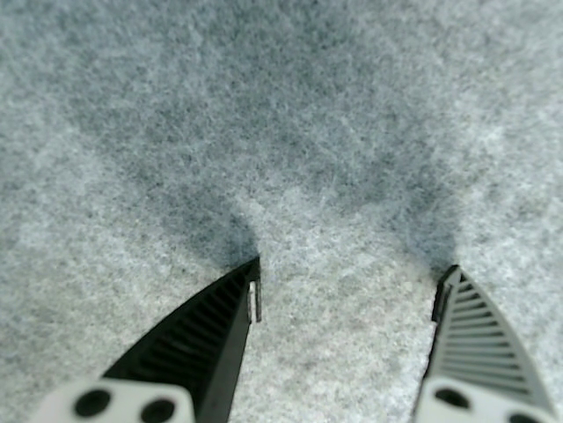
Compute the depth of pixel (106, 267) in camera coordinates. I need it in cm. Digits only.
11.4
In this picture, how far from the camera is pixel (62, 122) in cm? Digits only.
10.0
From the camera, how far is pixel (183, 185) in cm? Digits only.
10.6
